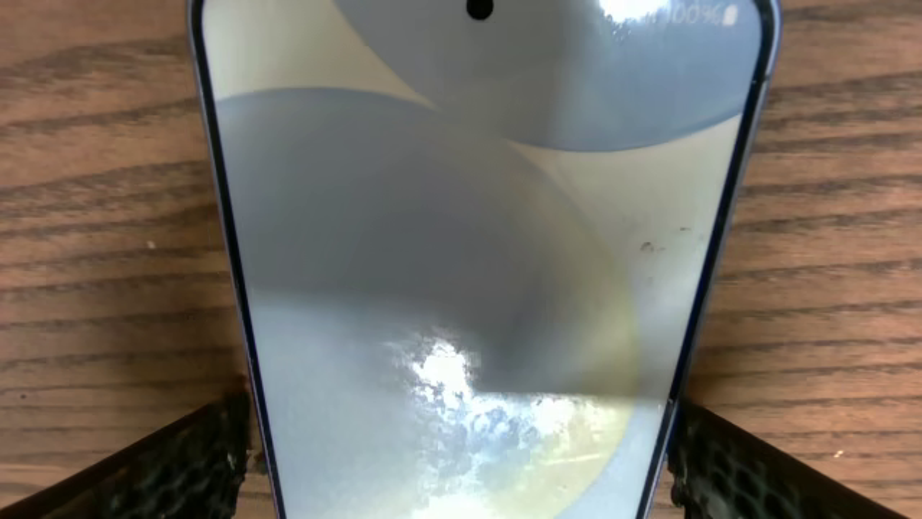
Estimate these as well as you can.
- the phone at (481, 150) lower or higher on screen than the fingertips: higher
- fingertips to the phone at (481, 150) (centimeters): 5.7
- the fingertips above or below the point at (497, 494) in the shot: above
